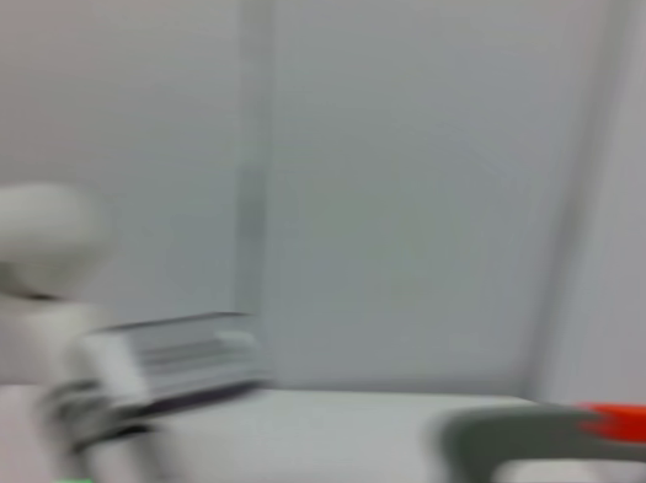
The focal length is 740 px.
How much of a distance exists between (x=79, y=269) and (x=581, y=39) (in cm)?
49.2

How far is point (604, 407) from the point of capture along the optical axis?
49.0 centimetres

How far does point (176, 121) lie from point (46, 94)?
0.341 ft

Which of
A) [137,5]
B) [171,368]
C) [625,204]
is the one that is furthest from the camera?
[625,204]

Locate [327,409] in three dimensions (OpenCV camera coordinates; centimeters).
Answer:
(0.5, 16.9, 74.8)

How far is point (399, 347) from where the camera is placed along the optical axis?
769mm

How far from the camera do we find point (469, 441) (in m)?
0.43

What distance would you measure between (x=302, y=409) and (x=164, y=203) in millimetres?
250

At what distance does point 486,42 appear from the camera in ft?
2.19

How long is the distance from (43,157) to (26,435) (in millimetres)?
247

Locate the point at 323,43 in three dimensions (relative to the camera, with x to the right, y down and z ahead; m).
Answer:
(0.000, -0.168, 0.635)

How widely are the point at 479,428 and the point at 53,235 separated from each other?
0.27 metres

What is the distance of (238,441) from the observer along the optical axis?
2.253 ft

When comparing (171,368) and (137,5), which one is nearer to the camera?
(171,368)

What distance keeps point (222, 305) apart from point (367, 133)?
0.21m

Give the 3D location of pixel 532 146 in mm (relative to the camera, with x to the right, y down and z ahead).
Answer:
(201, -91, 720)

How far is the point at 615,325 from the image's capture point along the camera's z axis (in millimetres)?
755

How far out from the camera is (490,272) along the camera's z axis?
2.497 ft

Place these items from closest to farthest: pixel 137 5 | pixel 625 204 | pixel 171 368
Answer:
pixel 171 368 < pixel 137 5 < pixel 625 204

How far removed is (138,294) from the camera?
2.247ft

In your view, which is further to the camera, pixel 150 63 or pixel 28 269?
pixel 150 63

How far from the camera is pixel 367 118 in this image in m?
0.67

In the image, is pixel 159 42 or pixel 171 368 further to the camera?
pixel 159 42
